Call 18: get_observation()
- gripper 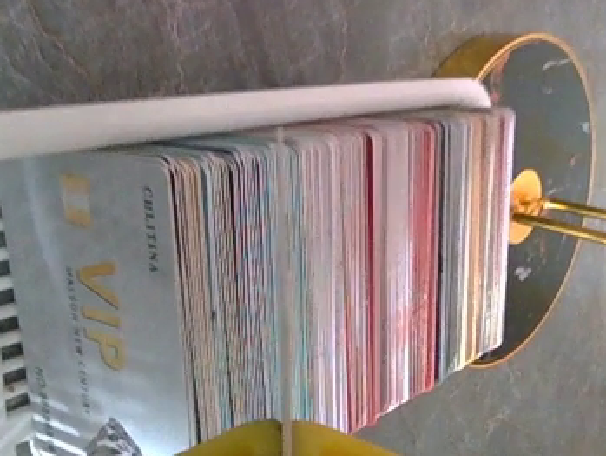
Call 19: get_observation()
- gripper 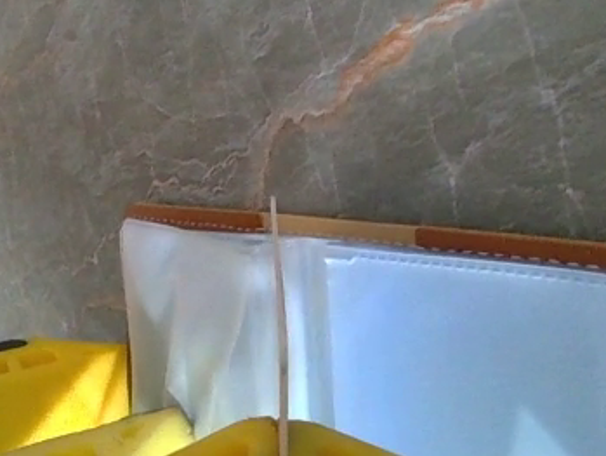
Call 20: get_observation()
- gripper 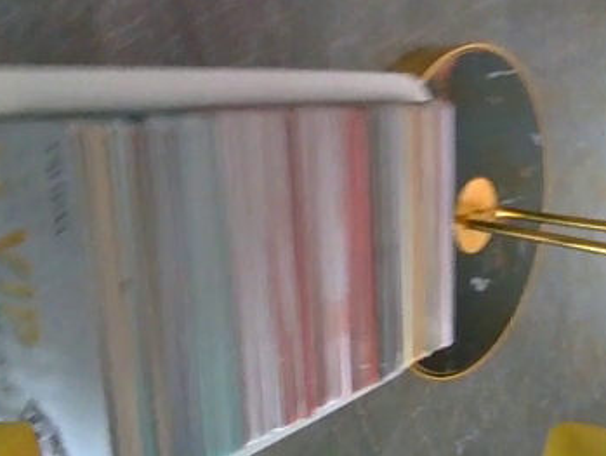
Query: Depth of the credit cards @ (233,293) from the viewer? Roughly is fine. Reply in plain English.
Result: It's roughly 6in from the lens.
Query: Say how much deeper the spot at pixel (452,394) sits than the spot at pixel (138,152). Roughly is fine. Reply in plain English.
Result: Looks like 9in.
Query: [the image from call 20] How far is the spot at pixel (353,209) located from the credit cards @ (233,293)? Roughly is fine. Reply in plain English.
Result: Just about 2in.
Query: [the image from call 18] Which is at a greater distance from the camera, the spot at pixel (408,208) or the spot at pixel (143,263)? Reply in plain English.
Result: It's the spot at pixel (408,208).
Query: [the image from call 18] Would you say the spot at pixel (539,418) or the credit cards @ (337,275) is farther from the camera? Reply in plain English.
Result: The spot at pixel (539,418) is further.
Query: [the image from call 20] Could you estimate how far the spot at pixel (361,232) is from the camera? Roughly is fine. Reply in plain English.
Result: The depth is 8in.
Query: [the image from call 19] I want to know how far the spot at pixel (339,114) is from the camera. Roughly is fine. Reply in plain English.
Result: It's roughly 5in from the lens.
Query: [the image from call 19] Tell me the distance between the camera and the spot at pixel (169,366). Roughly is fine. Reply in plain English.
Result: Its depth is about 7in.
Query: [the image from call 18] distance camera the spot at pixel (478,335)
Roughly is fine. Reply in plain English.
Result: It's roughly 9in from the lens.
